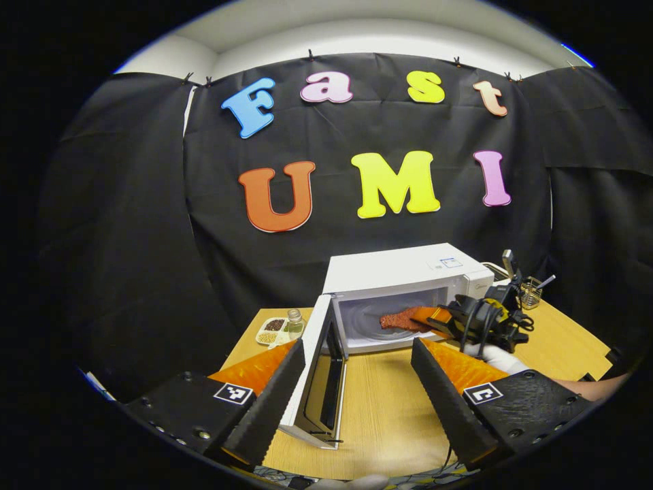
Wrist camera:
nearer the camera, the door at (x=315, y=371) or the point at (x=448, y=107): The door at (x=315, y=371).
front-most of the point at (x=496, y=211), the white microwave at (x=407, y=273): The white microwave at (x=407, y=273).
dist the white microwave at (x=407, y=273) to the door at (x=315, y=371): 31.4 cm.
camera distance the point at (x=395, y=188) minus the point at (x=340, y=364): 33.7 cm.
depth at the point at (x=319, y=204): 80.0 cm.
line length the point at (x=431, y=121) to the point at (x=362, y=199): 50.4 cm.
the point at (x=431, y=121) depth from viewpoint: 70.3 cm.
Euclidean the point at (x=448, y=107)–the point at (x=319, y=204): 77.4 cm.
